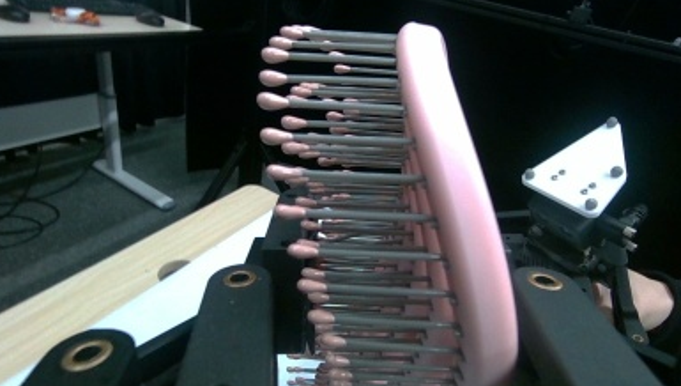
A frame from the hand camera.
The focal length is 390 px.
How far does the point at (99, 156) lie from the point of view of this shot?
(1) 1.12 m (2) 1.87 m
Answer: 2
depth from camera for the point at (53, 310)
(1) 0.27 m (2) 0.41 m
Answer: 2
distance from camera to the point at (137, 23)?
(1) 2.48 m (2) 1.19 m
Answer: 2
